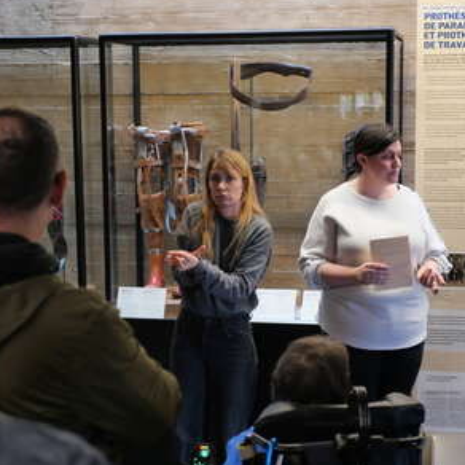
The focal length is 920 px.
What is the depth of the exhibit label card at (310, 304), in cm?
386.3
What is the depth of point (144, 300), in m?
3.924
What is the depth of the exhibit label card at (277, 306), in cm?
385.7
